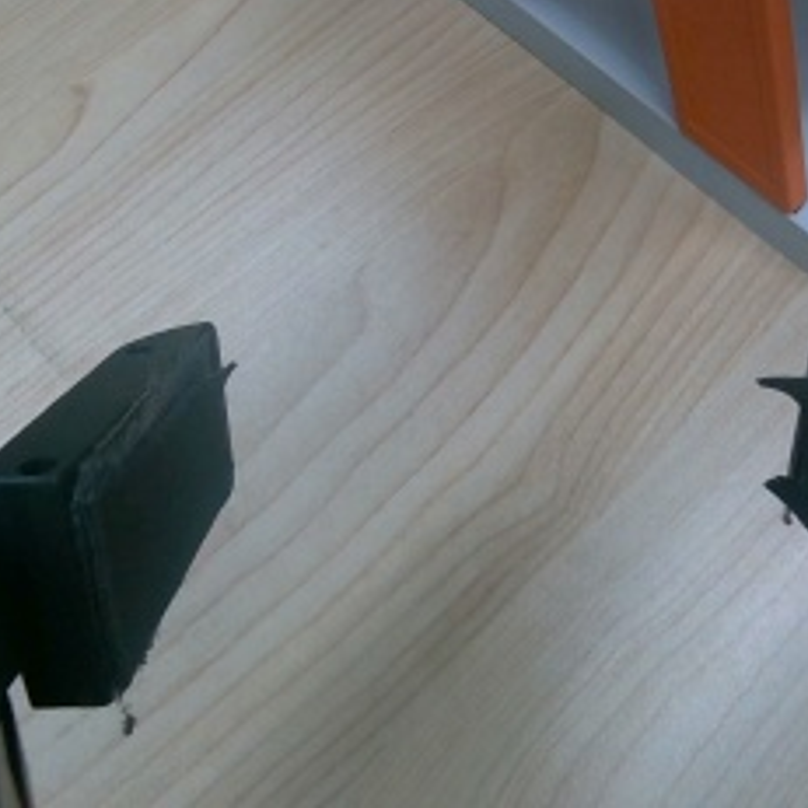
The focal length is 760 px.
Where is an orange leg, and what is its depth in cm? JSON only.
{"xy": [732, 64], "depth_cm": 17.5}
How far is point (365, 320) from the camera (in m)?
0.193
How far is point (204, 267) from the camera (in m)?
0.196
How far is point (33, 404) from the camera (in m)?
0.181
